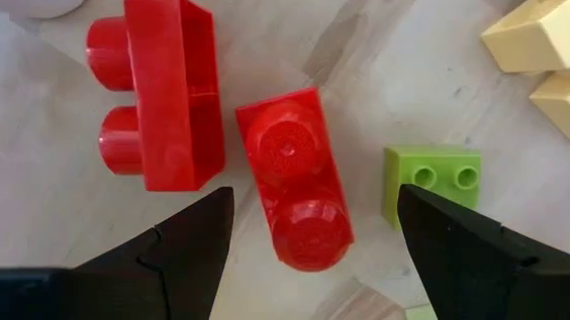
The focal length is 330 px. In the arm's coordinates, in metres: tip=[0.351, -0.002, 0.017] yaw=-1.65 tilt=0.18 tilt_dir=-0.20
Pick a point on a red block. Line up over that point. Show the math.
Red block: at (294, 194)
Spot straight below the gripper: (317, 198)
Gap right in the picture ≈ -0.008 m
Gap up in the picture ≈ -0.001 m
Picture right, in the arm's axes = (cos(yaw), sin(yaw)) = (cos(-1.65), sin(-1.65)) = (-0.079, -0.997)
Picture up, in the arm's axes = (-sin(yaw), cos(yaw)) = (0.997, -0.079)
Move = gap right × picture right + gap up × picture up = -0.008 × (-0.079, -0.997) + (-0.001) × (0.997, -0.079) = (0.000, 0.008) m
Goal = tip + move = (0.351, -0.002) + (0.000, 0.008) = (0.351, 0.006) m
Distance to move = √(0.000² + 0.008²) = 0.008 m
Lined up to begin with (within 0.02 m)? 0.008 < 0.02, so yes
